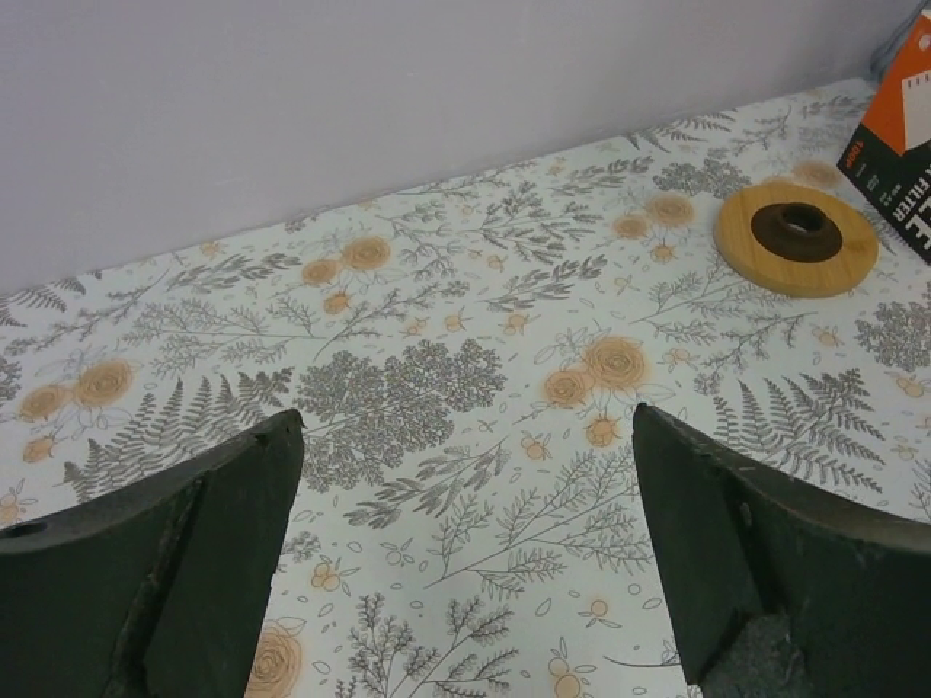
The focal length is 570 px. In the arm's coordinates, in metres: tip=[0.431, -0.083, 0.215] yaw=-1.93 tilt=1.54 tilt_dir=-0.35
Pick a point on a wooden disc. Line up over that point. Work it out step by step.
Wooden disc: at (790, 226)
Spot straight below the gripper: (497, 620)
Offset right in the image: about 0.246 m
Offset up in the image: about 0.288 m
Image right, in the arm's axes = (cos(yaw), sin(yaw)) = (cos(-1.93), sin(-1.93)) = (-0.352, -0.936)
Image up, in the arm's axes = (-sin(yaw), cos(yaw)) = (0.936, -0.352)
Move = offset right * image right + offset up * image up = 0.246 * (-0.352, -0.936) + 0.288 * (0.936, -0.352) = (0.183, -0.332) m
Goal = tip + move = (0.431, -0.083) + (0.183, -0.332) = (0.614, -0.415) m
Distance to move = sqrt(0.183^2 + (-0.332)^2) = 0.379 m
Lined up before the move (within 0.02 m)? 0.379 >= 0.02, so no
